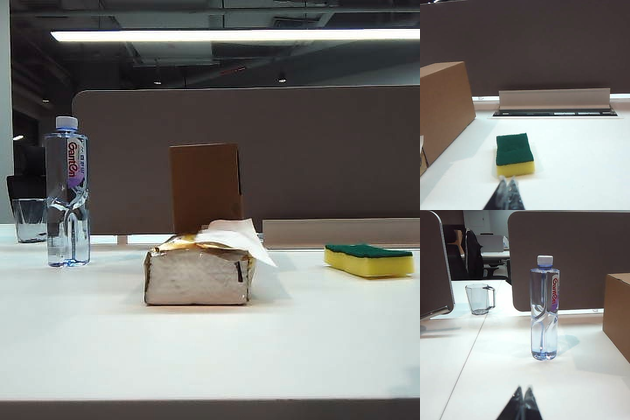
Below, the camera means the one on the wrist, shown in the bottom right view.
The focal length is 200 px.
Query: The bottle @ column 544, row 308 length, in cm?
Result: 23.4 cm or so.
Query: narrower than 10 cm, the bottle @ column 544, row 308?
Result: yes
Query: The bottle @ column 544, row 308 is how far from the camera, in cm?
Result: 42.2 cm, roughly.
